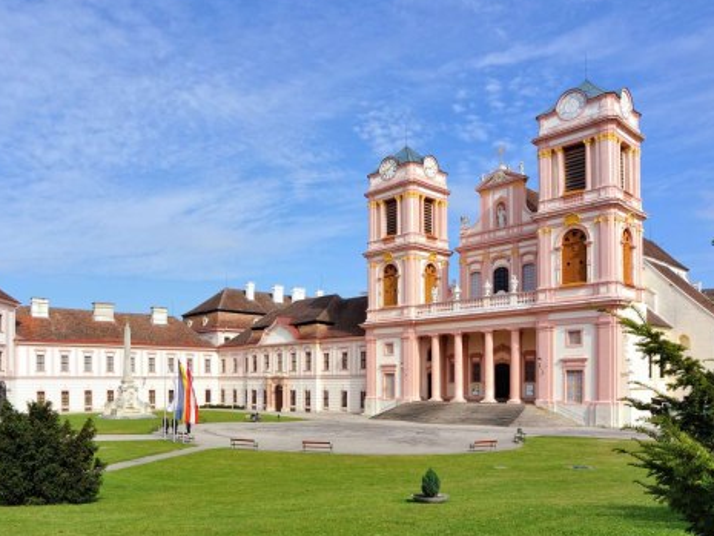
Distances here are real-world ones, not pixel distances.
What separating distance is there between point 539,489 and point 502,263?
4223 cm

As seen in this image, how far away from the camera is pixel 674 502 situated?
5425 millimetres

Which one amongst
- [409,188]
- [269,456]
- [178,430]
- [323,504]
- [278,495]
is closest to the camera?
[323,504]

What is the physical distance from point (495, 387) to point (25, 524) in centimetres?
4833

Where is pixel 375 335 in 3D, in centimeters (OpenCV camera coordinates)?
(146, 574, 6508)

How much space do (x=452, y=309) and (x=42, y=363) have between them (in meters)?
39.9

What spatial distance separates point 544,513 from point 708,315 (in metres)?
47.4

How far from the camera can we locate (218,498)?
19872mm

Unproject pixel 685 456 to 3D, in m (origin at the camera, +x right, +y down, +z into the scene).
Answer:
(2.11, 1.22, 5.23)

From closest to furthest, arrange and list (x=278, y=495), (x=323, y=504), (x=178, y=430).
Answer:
1. (x=323, y=504)
2. (x=278, y=495)
3. (x=178, y=430)

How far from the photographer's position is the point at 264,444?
3625 centimetres

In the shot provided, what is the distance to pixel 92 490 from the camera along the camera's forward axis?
19182 mm

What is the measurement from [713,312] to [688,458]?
189ft

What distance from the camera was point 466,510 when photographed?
15503 mm

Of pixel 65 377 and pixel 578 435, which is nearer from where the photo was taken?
pixel 578 435

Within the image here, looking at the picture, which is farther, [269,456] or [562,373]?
[562,373]

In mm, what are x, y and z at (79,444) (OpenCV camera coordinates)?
(-7211, 4603, 19028)

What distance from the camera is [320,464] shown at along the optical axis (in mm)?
28381

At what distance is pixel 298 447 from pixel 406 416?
76.7ft

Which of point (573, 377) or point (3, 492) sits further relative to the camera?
point (573, 377)

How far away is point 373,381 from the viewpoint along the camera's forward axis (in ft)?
211

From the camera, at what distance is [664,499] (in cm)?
564

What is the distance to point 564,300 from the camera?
5301 centimetres
